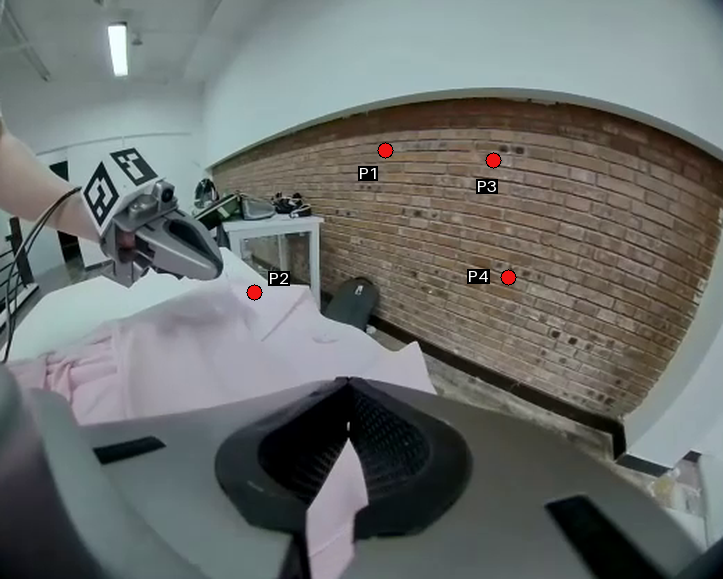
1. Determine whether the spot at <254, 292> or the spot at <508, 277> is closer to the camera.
spot at <254, 292>
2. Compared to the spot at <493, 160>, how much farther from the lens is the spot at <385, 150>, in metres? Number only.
0.294
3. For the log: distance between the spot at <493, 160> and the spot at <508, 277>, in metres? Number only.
0.532
